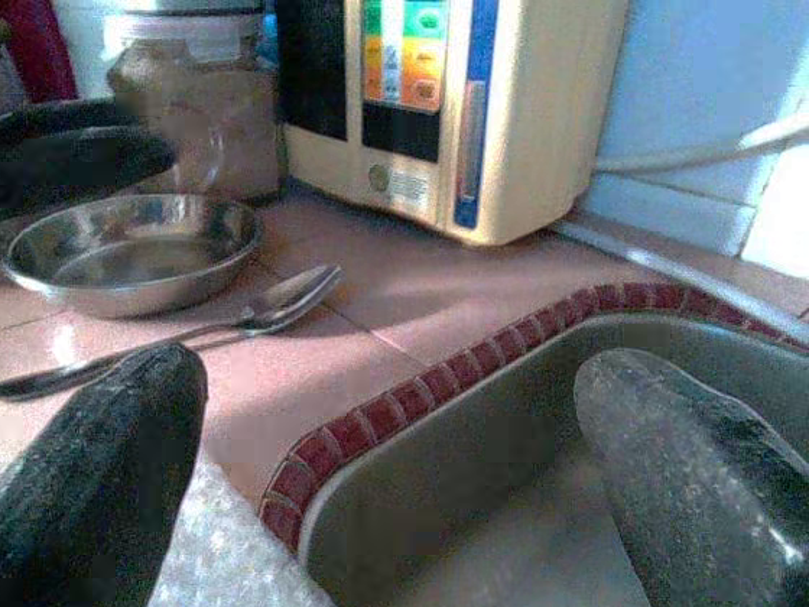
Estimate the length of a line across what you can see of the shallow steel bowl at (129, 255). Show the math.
Physical span ≈ 15.1 cm
Edge pixels: (3, 260), (253, 251)
Apparent span = √((253 − 3)² + (260 − 251)²) = 250 px
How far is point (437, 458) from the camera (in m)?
0.303
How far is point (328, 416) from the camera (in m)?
0.267
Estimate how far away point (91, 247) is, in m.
0.411
